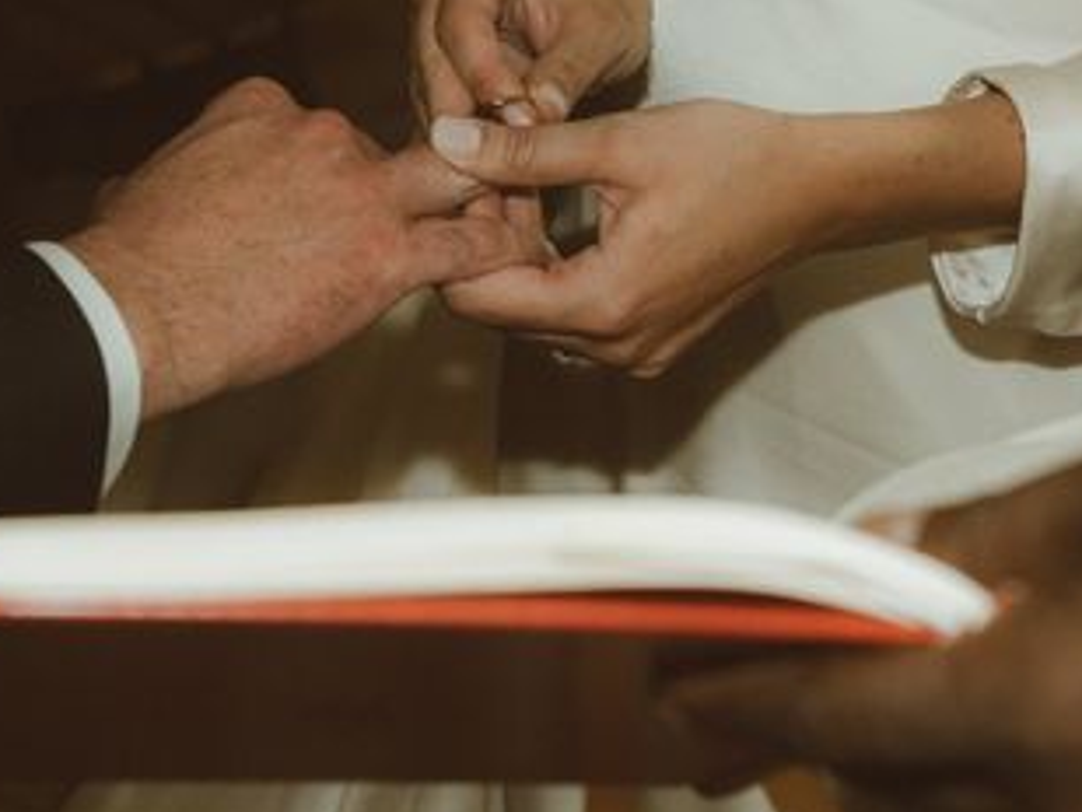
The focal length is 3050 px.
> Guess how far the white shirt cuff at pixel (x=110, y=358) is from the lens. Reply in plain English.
89 centimeters from the camera.
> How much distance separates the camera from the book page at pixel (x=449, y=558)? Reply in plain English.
About 68 centimeters from the camera.
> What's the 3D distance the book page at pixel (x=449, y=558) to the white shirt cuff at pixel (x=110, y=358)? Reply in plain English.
23 centimeters or so.
